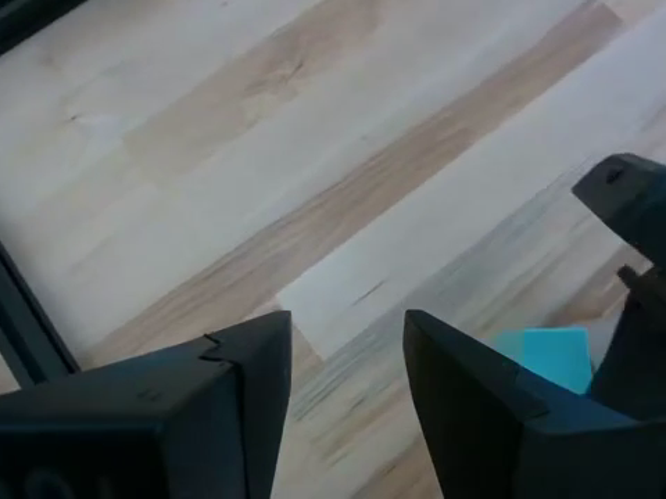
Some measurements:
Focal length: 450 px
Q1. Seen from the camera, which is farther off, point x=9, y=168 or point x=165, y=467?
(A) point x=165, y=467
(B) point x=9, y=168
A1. B

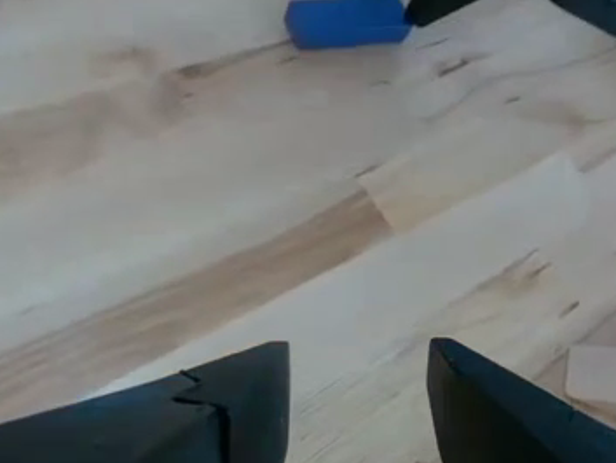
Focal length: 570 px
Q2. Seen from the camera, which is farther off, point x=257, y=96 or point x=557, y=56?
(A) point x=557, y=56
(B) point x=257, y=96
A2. A

